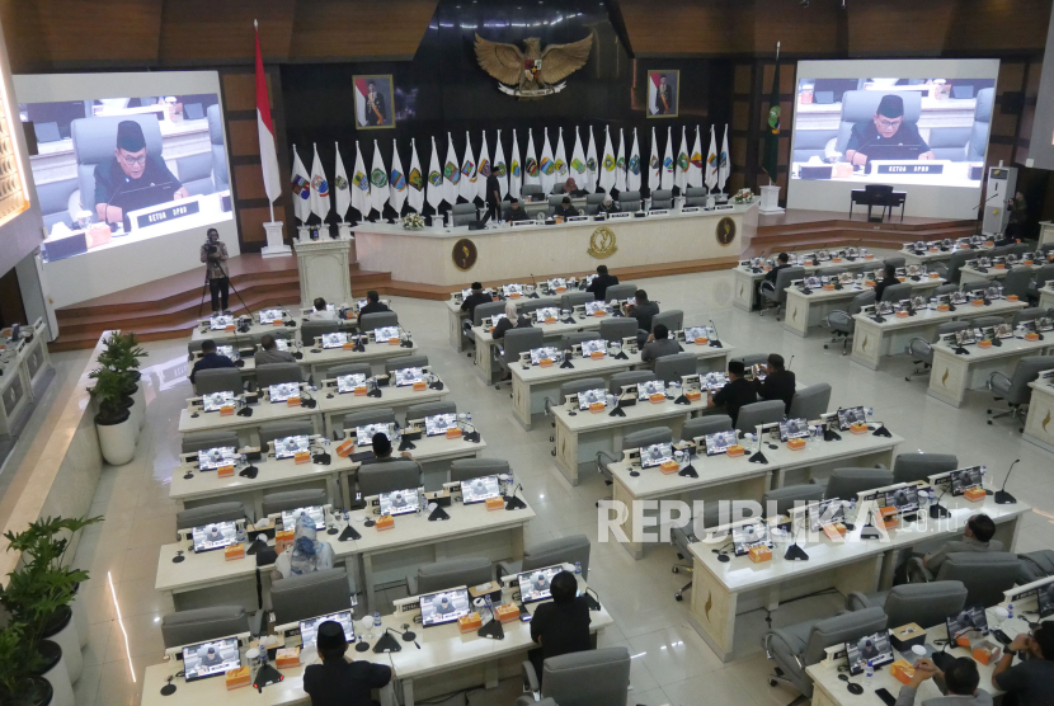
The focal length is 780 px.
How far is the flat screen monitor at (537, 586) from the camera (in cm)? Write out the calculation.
Opposite edges: (517, 579), (562, 570)
Actual size ≈ 33.8 cm
Size in pixels = √((562 - 517)² + (579 - 570)²) = 46 px
Depth = focal length · actual size / size in pixels = 780 · 33.8 / 46 = 573.1 cm
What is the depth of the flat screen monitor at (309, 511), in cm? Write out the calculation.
Opposite edges: (281, 517), (324, 517)
Actual size ≈ 36.3 cm
Size in pixels = 324 - 281 = 43 px
Depth = focal length · actual size / size in pixels = 780 · 36.3 / 43 = 658.5 cm
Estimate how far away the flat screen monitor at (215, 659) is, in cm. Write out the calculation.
Opposite edges: (183, 664), (239, 652)
Actual size ≈ 37.0 cm
Size in pixels = √((239 - 183)² + (664 - 652)²) = 57 px
Depth = focal length · actual size / size in pixels = 780 · 37.0 / 57 = 506.3 cm
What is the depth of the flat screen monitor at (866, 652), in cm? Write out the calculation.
Opposite edges: (847, 659), (891, 644)
Actual size ≈ 30.1 cm
Size in pixels = √((891 - 847)² + (659 - 644)²) = 46 px
Depth = focal length · actual size / size in pixels = 780 · 30.1 / 46 = 510.4 cm
